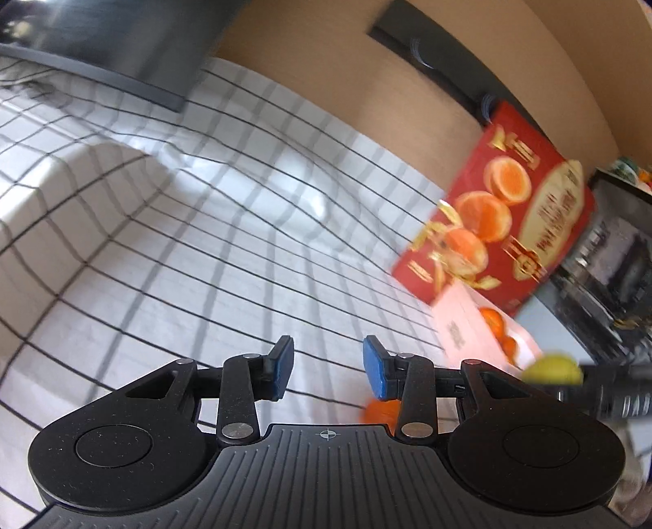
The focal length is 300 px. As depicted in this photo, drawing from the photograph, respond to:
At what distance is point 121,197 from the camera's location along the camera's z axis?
222 mm

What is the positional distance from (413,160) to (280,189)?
22.5 cm

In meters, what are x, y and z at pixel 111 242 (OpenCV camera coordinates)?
(-0.164, -0.020, 0.190)

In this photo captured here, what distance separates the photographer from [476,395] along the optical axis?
0.071 m

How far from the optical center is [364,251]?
445 millimetres

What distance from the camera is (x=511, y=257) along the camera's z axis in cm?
42.1

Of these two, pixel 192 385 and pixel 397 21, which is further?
pixel 397 21

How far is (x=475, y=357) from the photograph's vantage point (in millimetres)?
303

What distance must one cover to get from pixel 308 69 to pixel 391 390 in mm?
424

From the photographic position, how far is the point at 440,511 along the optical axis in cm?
3.7

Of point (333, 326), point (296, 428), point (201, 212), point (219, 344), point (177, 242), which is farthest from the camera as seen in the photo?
point (201, 212)

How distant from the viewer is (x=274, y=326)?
23.0 centimetres

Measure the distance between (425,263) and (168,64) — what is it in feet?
1.428

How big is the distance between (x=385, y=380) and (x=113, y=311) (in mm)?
157

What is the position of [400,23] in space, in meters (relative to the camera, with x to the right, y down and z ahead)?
(0.107, -0.354, 0.326)

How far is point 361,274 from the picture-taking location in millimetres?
420

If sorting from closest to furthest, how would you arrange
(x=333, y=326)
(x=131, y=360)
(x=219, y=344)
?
1. (x=131, y=360)
2. (x=219, y=344)
3. (x=333, y=326)

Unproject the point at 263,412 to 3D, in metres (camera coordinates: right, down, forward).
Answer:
(-0.036, 0.083, 0.160)

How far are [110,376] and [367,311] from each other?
269 mm

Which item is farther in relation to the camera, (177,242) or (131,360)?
(177,242)

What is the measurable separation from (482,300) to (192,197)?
43.1 cm

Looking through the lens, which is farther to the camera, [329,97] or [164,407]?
[329,97]

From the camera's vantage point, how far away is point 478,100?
15.41 inches
